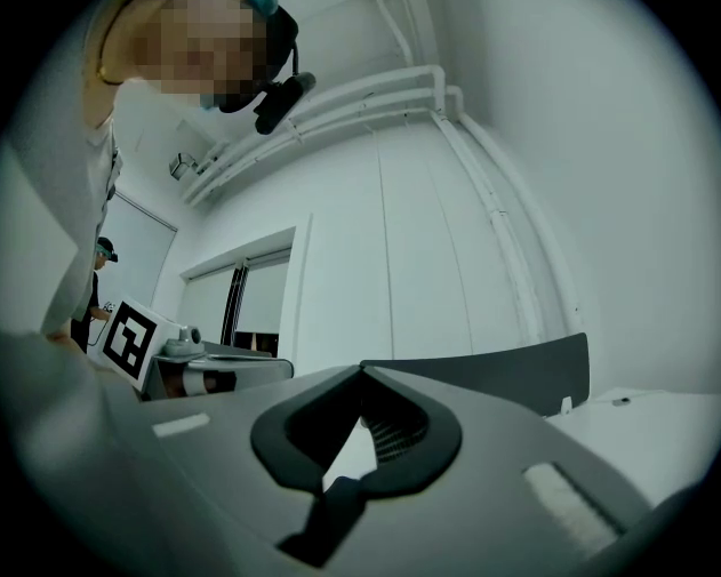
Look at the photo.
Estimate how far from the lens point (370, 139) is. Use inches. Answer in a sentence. The z-distance from the camera to point (370, 139) is 46.1 in.
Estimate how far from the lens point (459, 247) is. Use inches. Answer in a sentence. The z-distance from the camera to point (459, 247) is 26.9 in.
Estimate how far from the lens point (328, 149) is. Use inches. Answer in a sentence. The z-distance from the camera to point (328, 149) is 52.7 in.
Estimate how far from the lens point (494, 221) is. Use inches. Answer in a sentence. The z-distance from the camera to point (494, 221) is 23.2 in.
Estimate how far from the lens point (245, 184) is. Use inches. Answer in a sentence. The z-distance from the camera to point (245, 184) is 70.2 in.
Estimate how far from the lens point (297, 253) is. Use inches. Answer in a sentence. The z-distance from the camera to point (297, 253) is 38.1 in.
